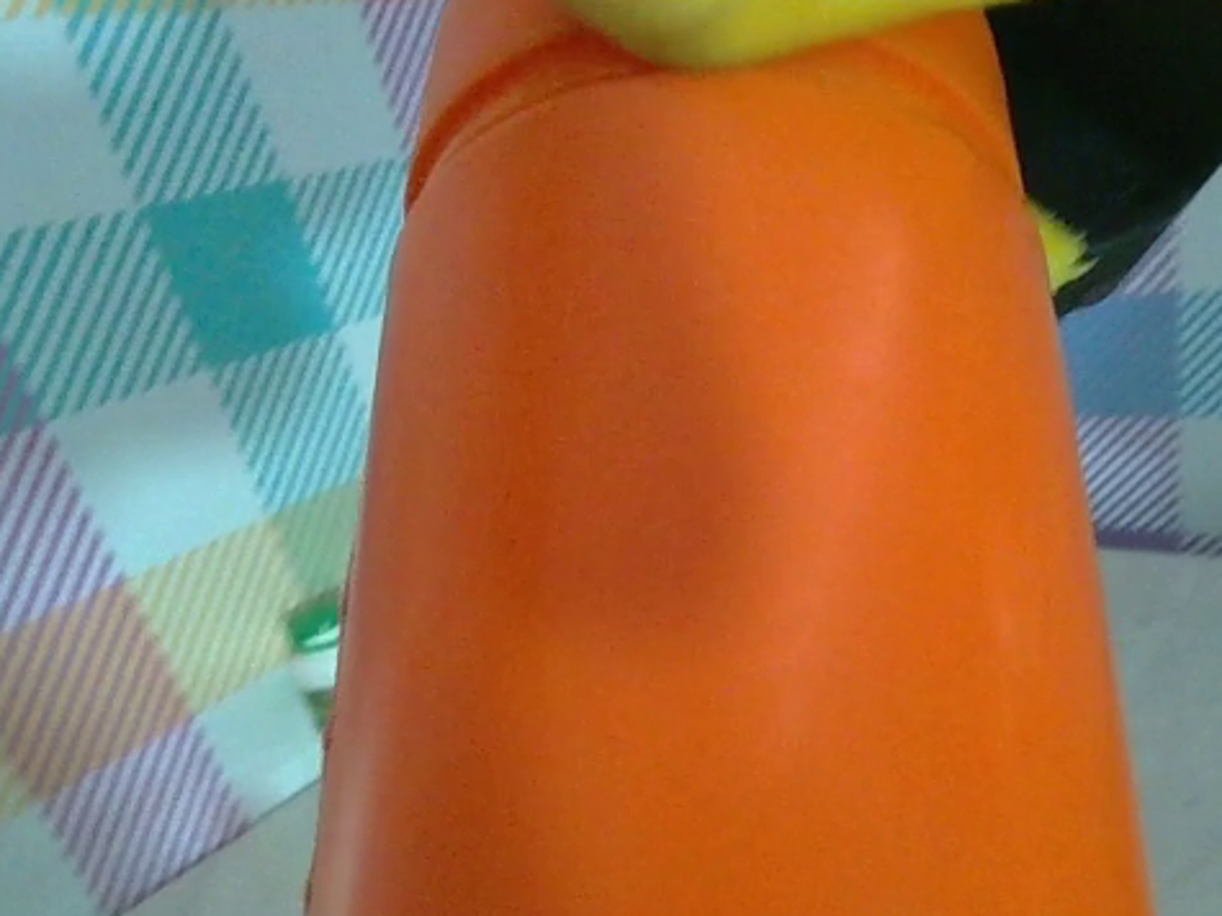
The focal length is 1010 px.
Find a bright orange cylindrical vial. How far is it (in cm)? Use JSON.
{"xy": [734, 899], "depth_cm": 5.0}
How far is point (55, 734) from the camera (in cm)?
52.3
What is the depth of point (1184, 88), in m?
0.11
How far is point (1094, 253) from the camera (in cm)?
11.5
